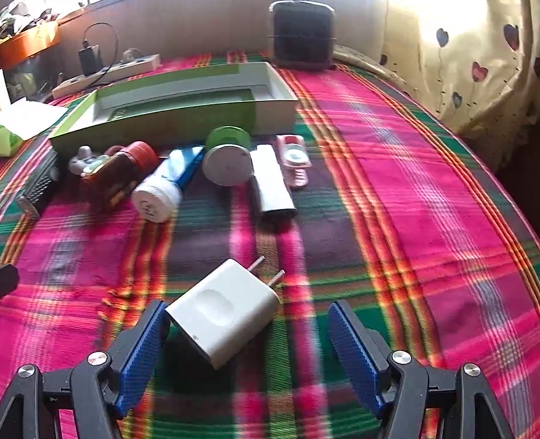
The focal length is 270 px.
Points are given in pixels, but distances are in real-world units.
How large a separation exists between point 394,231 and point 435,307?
58 mm

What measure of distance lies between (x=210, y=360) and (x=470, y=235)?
198 millimetres

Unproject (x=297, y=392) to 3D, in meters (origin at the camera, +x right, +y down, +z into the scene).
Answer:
(0.013, 0.073, 0.096)

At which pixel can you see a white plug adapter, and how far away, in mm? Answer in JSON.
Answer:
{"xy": [224, 312], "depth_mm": 104}

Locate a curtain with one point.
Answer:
[478, 52]

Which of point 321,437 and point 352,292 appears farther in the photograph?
point 352,292

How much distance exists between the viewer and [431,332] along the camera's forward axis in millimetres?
114

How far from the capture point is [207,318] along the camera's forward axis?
101 mm

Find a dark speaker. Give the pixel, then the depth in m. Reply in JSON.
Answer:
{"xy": [303, 34], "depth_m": 0.381}

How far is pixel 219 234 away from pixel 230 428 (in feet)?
0.349

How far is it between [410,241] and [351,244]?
1.72 inches

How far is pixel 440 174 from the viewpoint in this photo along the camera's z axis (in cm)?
21.6

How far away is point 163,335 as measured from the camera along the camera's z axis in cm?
9.8

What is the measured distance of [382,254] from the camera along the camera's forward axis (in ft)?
0.491

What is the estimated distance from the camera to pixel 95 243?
0.147 m

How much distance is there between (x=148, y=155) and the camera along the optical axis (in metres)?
0.180

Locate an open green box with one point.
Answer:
(179,106)

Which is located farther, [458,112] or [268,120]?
[458,112]

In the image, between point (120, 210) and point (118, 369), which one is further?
point (120, 210)

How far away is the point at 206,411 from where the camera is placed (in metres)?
0.088

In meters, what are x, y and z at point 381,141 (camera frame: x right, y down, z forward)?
(0.113, -0.079, 0.246)
